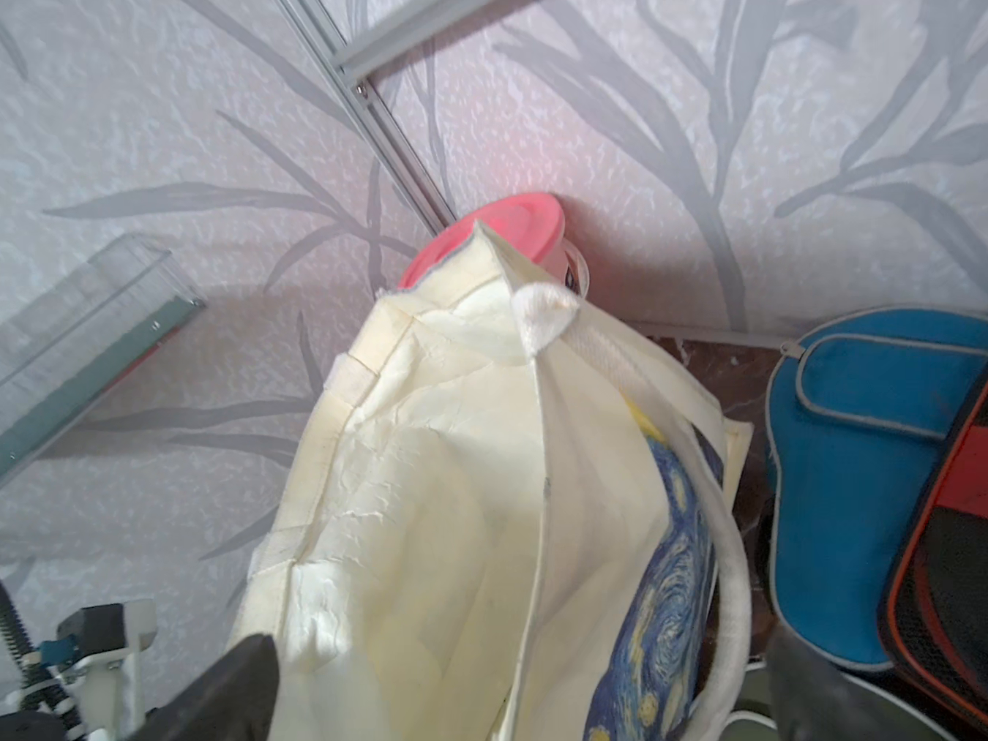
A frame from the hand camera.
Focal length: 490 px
What is the distance that the fingertips are from the bag at pixel 875,378 (centimetres)? Number only. 40.6
